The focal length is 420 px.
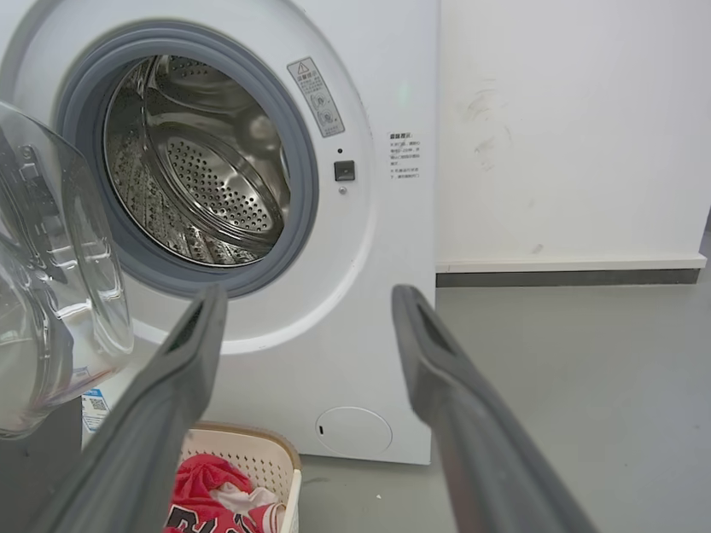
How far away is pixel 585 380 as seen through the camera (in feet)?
2.765

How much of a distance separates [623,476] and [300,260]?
1.908ft

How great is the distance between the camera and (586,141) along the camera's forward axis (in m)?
0.988

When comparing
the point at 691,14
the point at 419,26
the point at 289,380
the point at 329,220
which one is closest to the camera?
the point at 419,26

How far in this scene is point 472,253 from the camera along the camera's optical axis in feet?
3.723

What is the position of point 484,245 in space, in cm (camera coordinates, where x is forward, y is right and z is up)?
(112.0, 32.2, 5.5)

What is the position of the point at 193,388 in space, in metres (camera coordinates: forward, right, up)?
(0.084, -0.034, -0.026)

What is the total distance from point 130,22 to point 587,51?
0.878m

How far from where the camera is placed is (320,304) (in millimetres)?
547

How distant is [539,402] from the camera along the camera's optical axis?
79.9 cm

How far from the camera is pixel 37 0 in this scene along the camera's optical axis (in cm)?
40.0

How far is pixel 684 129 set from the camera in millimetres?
961

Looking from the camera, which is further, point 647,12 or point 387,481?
point 647,12

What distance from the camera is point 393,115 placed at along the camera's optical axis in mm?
421

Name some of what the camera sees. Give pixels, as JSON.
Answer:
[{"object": "laundry basket", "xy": [288, 495]}]

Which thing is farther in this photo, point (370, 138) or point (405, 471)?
point (405, 471)

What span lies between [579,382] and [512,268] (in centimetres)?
36.4

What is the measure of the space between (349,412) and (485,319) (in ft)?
1.750
